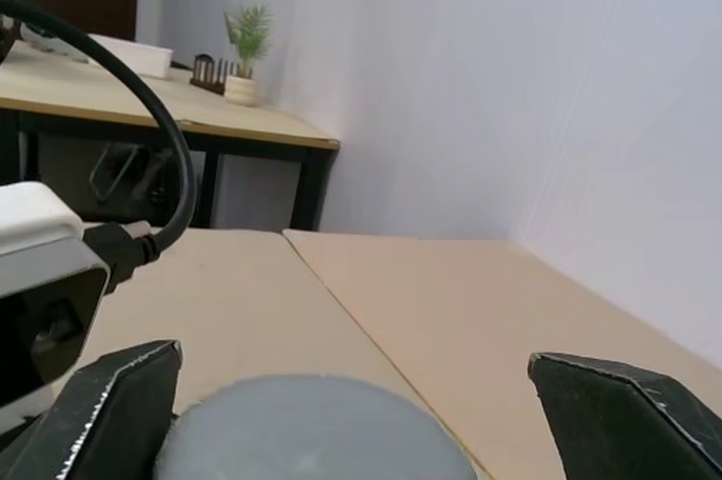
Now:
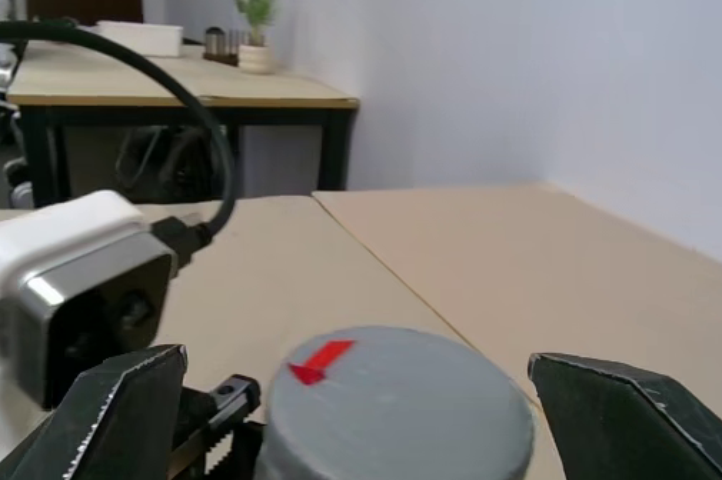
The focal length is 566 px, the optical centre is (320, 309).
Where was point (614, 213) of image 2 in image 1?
[578, 282]
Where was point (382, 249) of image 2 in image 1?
[346, 294]
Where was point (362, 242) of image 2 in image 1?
[327, 285]
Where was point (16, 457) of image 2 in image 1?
on the gripper
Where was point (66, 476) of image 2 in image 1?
on the gripper
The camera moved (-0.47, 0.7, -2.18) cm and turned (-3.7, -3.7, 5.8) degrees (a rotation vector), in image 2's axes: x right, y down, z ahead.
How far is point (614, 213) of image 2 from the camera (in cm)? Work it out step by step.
In image 1: (578, 282)
Lens distortion: small
Corrected for the turn = (578, 282) rotated by (3.7, 3.7, -5.8) degrees = (619, 215)
Shift in x = 619 - 614 = 5 px, too small to triangulate
Depth ≈ 76.1 cm
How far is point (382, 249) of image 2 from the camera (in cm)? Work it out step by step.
In image 1: (346, 294)
Lens distortion: small
Corrected for the turn = (346, 294) rotated by (3.7, 3.7, -5.8) degrees = (379, 253)
Shift in y = 253 - 249 = 4 px, too small to triangulate
Depth ≈ 61.1 cm
